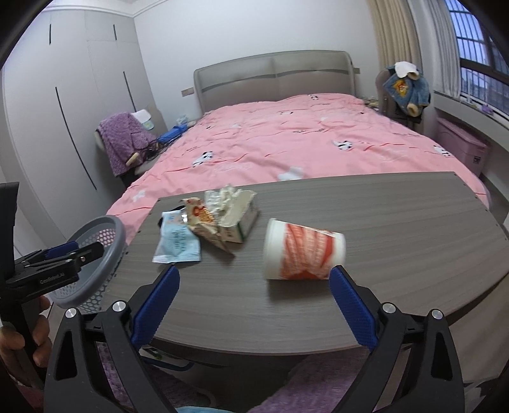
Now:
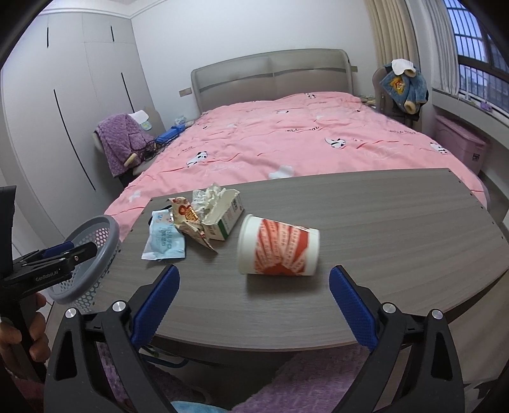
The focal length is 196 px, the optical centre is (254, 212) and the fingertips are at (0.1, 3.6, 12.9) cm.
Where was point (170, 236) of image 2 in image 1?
[184, 238]
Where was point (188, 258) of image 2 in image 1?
[203, 261]
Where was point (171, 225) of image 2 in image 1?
[184, 227]
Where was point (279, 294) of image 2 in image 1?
[301, 299]
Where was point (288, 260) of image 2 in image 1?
[314, 267]
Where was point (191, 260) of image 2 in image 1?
[206, 263]
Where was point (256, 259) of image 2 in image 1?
[282, 266]
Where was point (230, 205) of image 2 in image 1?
[247, 207]
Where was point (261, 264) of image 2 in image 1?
[288, 271]
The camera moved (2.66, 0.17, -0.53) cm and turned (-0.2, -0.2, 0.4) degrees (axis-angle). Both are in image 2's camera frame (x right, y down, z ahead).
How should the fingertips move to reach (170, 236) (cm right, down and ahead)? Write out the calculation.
In image 1: (184, 238)
Lens distortion: too large to triangulate
Estimated depth ≈ 29.0 cm
Right of the camera ≈ -13.4 cm
Down from the camera ≈ 3.8 cm
From the fingertips = (right, down, depth) - fingertips = (-13.4, 3.8, 29.0) - (0.1, 3.6, 12.9) = (-13.5, 0.2, 16.1) cm
Would closing now pinch that exact spot? no
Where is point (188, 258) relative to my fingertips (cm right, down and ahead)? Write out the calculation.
In image 1: (203, 261)
Lens distortion: too large to triangulate
Estimated depth ≈ 27.9 cm
Right of the camera ≈ -10.1 cm
Down from the camera ≈ 6.8 cm
From the fingertips = (right, down, depth) - fingertips = (-10.1, 6.8, 27.9) - (0.1, 3.6, 12.9) = (-10.2, 3.2, 15.0) cm
Would closing now pinch that exact spot? no
